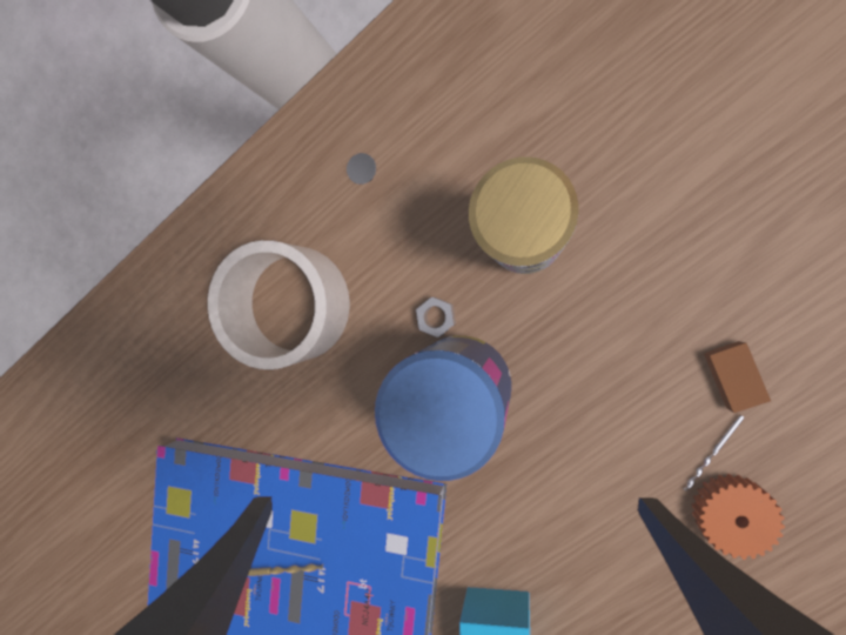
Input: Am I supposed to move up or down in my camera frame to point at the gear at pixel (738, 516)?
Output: Down
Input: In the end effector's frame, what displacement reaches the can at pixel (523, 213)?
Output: Right: 4.0 centimeters, then up: 6.9 centimeters, then forward: 13.3 centimeters
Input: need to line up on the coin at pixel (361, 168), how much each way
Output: Left: 5.5 centimeters, then up: 9.3 centimeters
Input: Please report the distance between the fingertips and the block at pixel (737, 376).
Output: 28.6 centimeters
